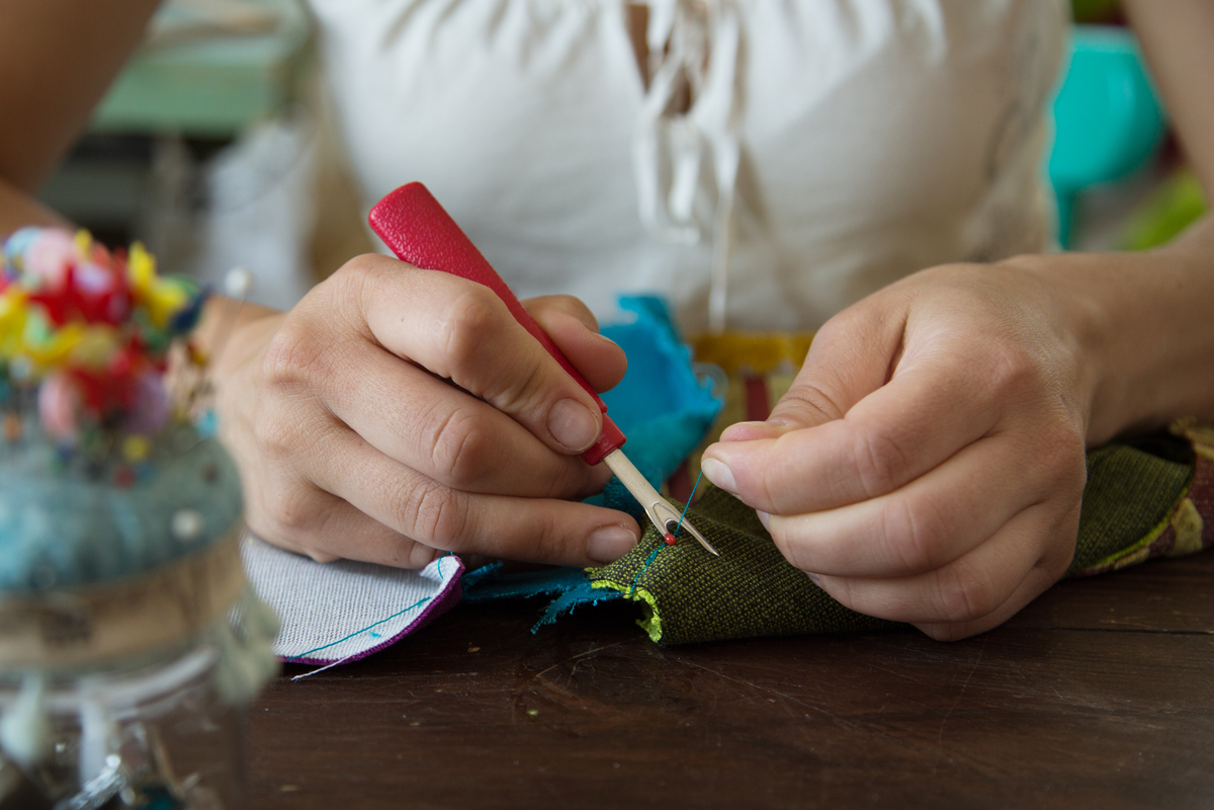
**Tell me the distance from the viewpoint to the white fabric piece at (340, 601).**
31.2 centimetres

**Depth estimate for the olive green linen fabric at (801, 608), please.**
30.0 centimetres

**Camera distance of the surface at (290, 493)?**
32.1 centimetres

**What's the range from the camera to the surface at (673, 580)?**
29.3 centimetres

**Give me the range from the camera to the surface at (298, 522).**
32.4 centimetres

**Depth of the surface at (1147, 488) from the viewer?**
35.1 centimetres

